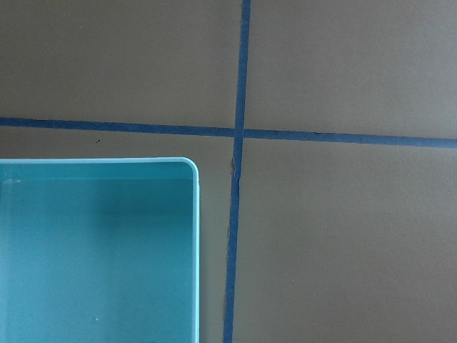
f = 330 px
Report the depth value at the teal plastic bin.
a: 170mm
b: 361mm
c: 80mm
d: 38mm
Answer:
b
